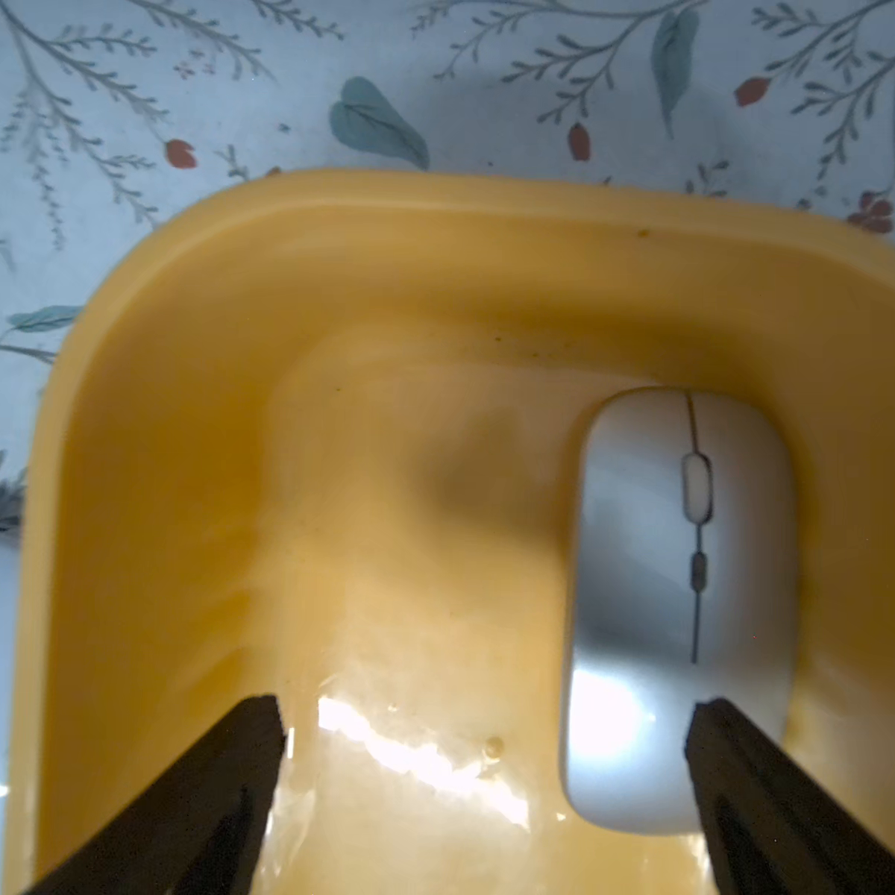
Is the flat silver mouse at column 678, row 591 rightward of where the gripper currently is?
yes
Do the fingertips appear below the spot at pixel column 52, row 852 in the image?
no
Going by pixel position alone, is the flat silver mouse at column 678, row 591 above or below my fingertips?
above
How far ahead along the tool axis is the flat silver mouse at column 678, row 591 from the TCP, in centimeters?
2.7 cm
